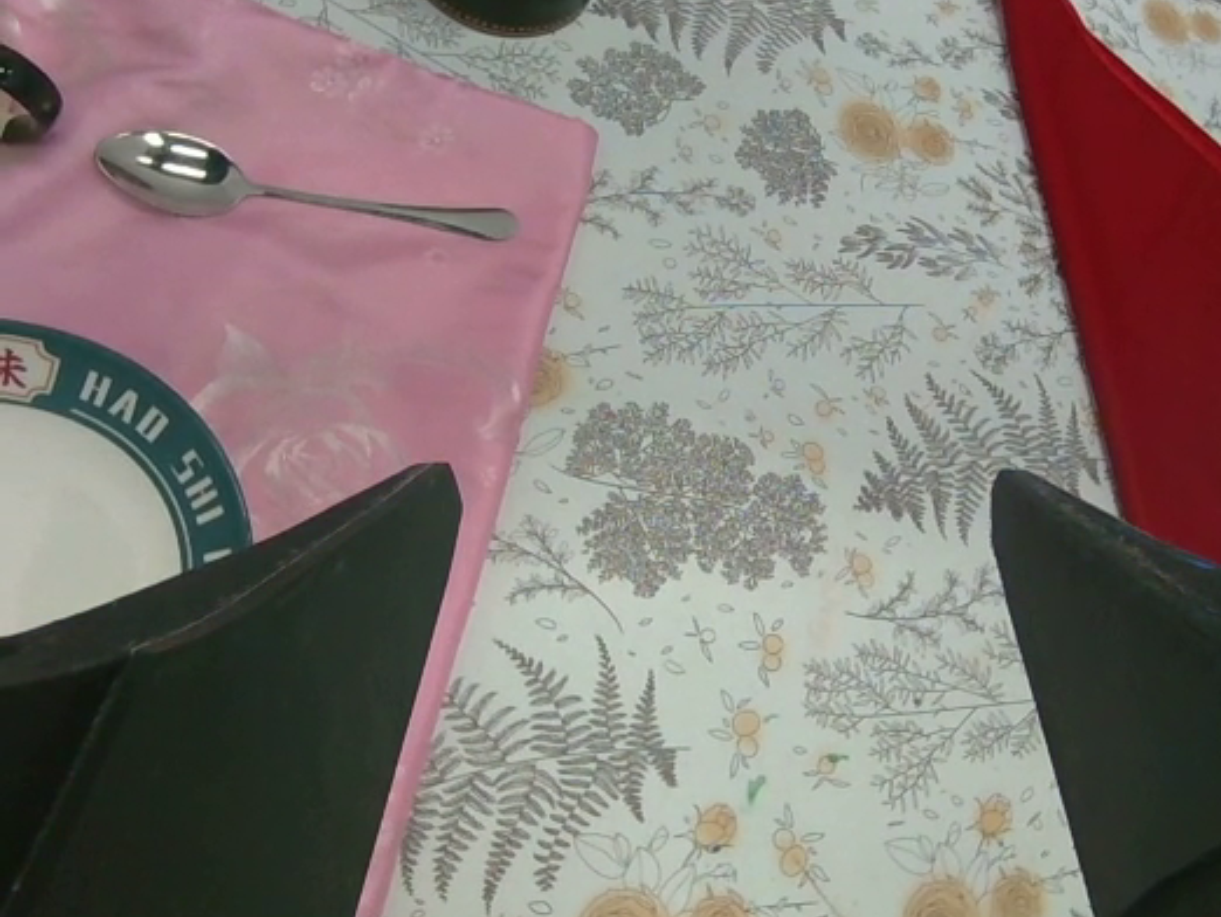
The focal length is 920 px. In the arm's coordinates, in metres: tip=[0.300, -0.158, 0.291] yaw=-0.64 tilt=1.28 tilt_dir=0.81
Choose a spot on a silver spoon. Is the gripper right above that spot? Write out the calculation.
Silver spoon: pixel (178, 174)
Where the gripper would land: (488, 642)
Offset right in the image ≈ -0.147 m
Offset up in the image ≈ 0.176 m
Image right, in the arm's axes = (cos(yaw), sin(yaw)) = (cos(-0.64), sin(-0.64)) = (0.802, -0.597)
Image up, in the arm's axes = (-sin(yaw), cos(yaw)) = (0.597, 0.802)
Move = offset right · image right + offset up · image up = -0.147 · (0.802, -0.597) + 0.176 · (0.597, 0.802) = (-0.013, 0.229) m
Target = tip + move = (0.300, -0.158) + (-0.013, 0.229) = (0.287, 0.071) m
Distance to move = √((-0.013)² + 0.229²) = 0.229 m
Lined up (within 0.02 m)? 0.229 ≥ 0.02, so no
